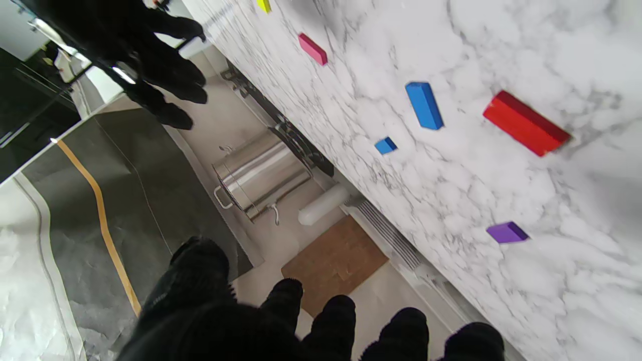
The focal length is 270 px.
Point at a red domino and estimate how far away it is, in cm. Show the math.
Position in the image: (509, 113)
Endpoints: (516, 139), (535, 112)
Apparent size = sqrt((535 - 516)**2 + (139 - 112)**2) = 33 px
Actual size ~ 1.8 cm
Distance = focal length * actual size / apparent size = 270 * 1.8 / 33 = 14.7 cm
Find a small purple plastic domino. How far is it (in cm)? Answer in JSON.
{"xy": [507, 232], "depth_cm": 25.3}
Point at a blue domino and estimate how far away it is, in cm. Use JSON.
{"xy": [420, 92], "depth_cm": 21.1}
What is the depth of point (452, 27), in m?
0.16
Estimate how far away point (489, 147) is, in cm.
20.1
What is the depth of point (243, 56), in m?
0.71
